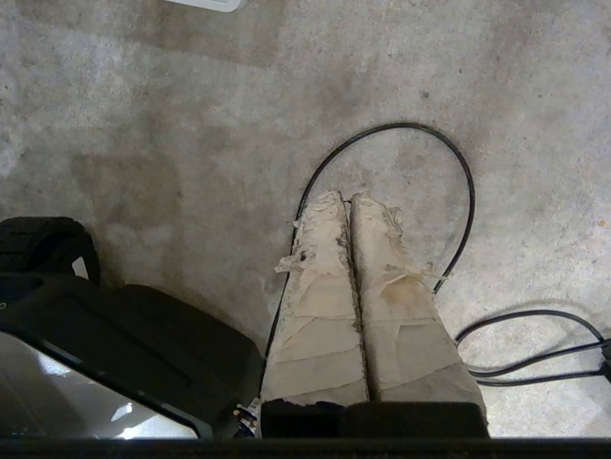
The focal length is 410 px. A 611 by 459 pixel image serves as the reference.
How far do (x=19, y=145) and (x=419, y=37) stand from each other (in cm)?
46.1

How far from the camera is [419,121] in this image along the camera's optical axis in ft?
1.442

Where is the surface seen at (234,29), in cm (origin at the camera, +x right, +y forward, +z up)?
(-7.2, 42.0, 20.4)

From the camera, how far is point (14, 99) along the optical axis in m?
0.459

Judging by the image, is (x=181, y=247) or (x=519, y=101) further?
(x=181, y=247)

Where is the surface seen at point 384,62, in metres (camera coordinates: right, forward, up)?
(0.081, 0.422, 0.172)

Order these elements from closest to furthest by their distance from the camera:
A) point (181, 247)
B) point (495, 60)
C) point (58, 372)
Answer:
point (58, 372) → point (495, 60) → point (181, 247)

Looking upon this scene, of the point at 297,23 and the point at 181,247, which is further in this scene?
the point at 181,247

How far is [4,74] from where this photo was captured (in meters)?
0.450

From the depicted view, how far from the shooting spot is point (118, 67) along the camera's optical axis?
0.441 m

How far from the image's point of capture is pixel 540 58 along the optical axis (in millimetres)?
410

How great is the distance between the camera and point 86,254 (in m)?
0.494

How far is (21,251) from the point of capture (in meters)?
0.402

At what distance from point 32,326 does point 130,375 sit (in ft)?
0.246

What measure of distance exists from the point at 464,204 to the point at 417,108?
12.3cm

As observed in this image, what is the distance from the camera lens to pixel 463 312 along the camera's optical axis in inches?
20.33

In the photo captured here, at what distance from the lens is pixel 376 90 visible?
432 millimetres

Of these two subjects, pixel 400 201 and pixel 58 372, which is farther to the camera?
pixel 400 201

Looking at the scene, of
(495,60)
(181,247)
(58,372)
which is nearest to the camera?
(58,372)

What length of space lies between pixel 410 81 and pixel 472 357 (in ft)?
1.188

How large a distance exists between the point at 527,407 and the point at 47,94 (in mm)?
726

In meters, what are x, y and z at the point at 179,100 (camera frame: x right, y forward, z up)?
(-0.137, 0.449, 0.140)

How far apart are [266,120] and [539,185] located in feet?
1.029
